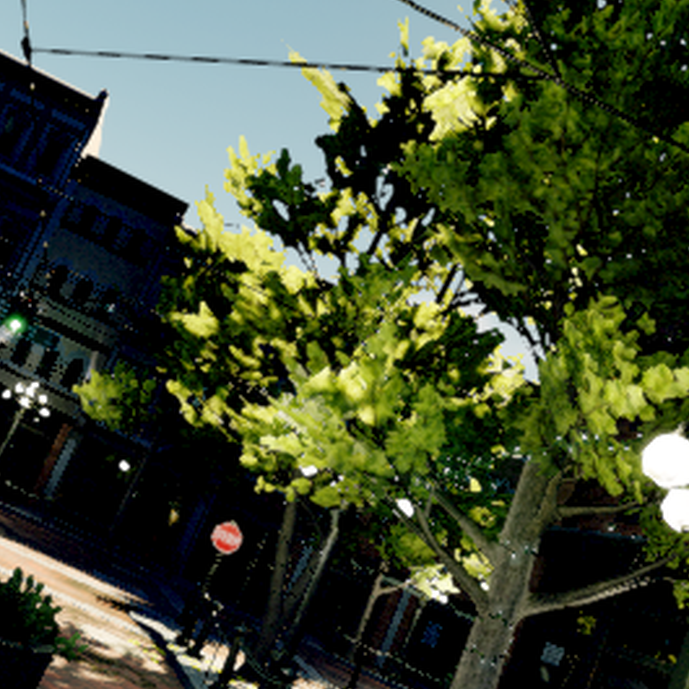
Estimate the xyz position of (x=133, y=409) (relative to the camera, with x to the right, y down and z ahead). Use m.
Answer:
(-6.35, 1.96, 24.04)

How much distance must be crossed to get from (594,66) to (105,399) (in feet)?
64.0

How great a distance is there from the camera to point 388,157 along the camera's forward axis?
49.7 ft

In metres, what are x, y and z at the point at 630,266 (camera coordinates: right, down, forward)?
(2.07, -0.57, 6.89)

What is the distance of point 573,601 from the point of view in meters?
7.31

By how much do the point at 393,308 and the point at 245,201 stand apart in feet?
12.9

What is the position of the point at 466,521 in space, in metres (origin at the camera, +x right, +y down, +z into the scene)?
(1.01, 1.59, 7.71)

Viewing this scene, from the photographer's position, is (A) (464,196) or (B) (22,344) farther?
(B) (22,344)

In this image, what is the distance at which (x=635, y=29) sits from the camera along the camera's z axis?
646 cm

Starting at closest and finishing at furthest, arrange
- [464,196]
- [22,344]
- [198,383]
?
1. [464,196]
2. [198,383]
3. [22,344]

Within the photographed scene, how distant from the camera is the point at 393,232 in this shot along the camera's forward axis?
14651mm

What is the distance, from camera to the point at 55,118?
95.2 feet

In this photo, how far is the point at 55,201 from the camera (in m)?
28.3

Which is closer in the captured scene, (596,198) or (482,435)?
(596,198)

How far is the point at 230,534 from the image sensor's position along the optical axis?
12.7 metres

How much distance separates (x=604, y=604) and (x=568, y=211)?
6577 millimetres

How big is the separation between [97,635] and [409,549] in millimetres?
15046

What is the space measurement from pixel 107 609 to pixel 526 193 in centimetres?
1010

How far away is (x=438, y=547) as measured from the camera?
288 inches

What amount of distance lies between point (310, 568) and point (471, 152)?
6946 millimetres

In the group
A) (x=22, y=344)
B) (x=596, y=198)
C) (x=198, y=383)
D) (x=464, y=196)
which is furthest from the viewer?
(x=22, y=344)

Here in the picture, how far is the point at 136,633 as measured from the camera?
12.6 metres
